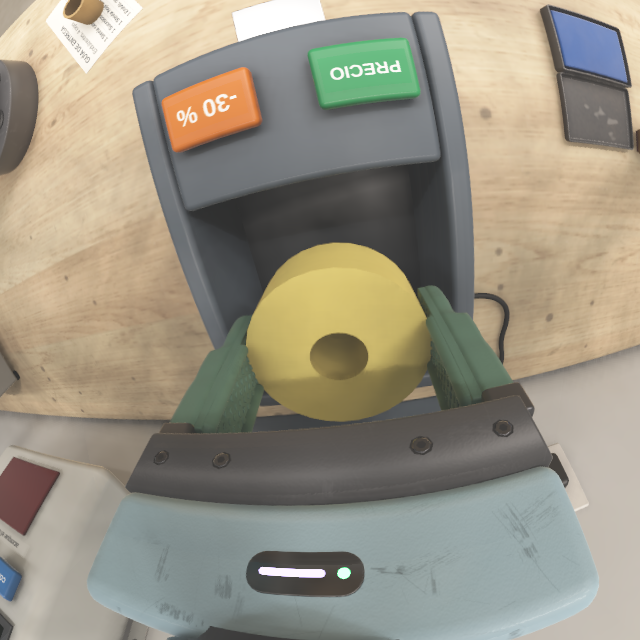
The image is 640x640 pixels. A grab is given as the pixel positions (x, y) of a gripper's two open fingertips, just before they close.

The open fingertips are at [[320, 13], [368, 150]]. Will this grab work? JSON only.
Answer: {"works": true}

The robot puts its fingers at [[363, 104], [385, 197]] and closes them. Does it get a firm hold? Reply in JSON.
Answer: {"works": false, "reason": "finger_hits_object"}

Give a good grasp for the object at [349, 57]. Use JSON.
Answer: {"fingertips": [[351, 26], [374, 126]]}

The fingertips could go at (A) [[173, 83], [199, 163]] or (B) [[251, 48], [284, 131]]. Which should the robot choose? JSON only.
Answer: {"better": "A", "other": "slips"}

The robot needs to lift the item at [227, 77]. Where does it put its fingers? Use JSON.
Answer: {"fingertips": [[202, 65], [225, 160]]}

